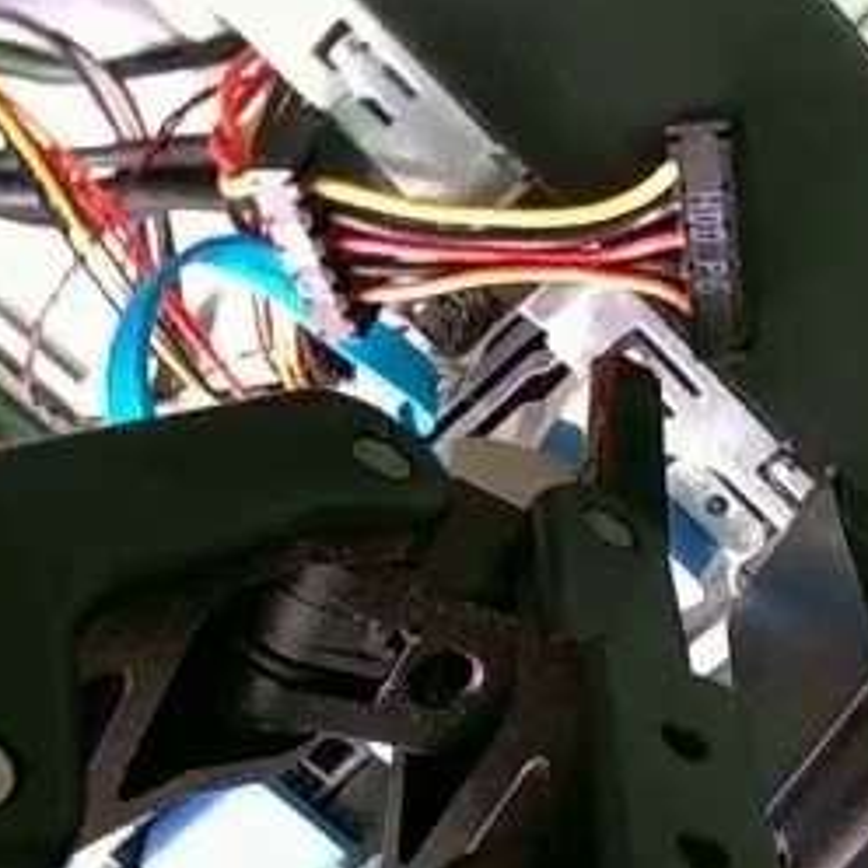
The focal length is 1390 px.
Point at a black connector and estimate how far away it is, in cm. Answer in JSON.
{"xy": [722, 337], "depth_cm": 14.4}
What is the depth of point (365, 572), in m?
0.105
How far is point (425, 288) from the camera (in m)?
0.156
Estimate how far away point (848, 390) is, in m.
0.162
